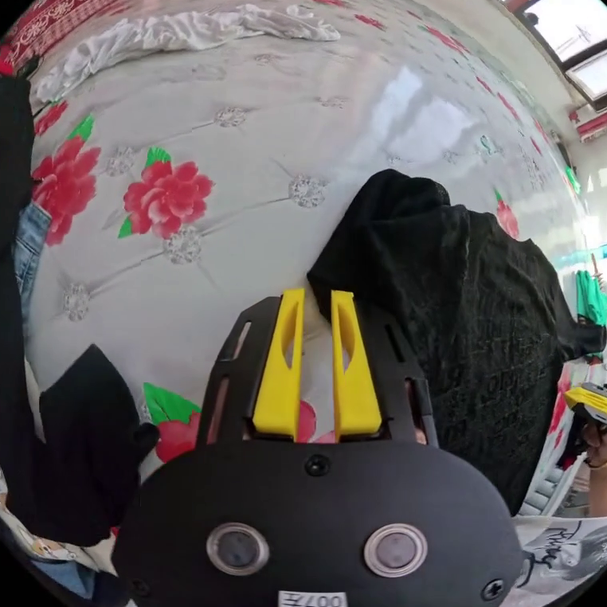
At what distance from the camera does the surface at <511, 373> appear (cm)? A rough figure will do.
22

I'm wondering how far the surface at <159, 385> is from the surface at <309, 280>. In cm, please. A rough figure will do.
14

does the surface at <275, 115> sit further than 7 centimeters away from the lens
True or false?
True.

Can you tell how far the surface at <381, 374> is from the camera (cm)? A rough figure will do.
7

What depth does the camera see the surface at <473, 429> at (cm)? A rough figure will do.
19

